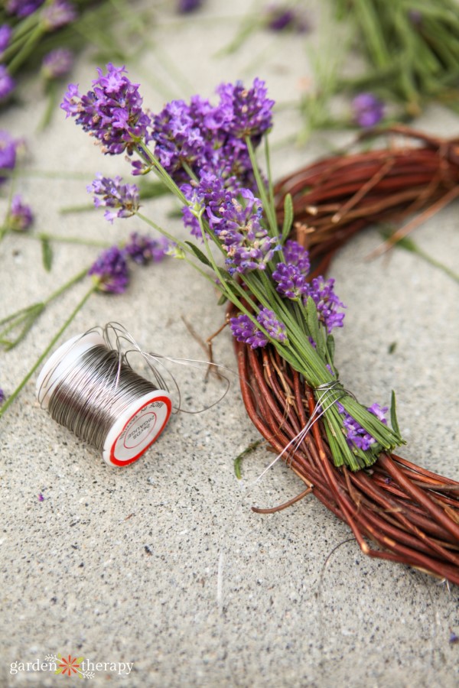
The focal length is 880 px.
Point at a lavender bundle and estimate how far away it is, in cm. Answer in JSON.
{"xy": [236, 235], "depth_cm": 28.5}
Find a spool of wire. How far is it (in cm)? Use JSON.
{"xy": [102, 397], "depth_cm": 29.6}
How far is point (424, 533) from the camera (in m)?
0.28
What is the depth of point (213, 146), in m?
0.31
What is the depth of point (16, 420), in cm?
31.8
